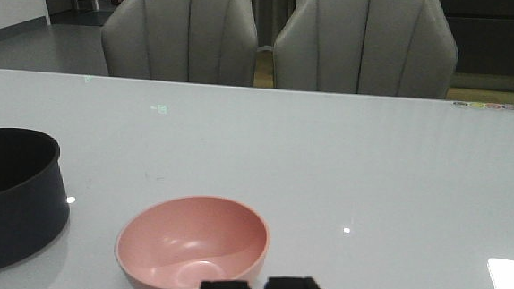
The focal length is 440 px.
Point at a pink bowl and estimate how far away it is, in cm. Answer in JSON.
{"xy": [193, 250], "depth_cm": 44.1}
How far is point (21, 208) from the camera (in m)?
0.416
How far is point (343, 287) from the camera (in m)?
0.415
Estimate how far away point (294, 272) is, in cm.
43.4
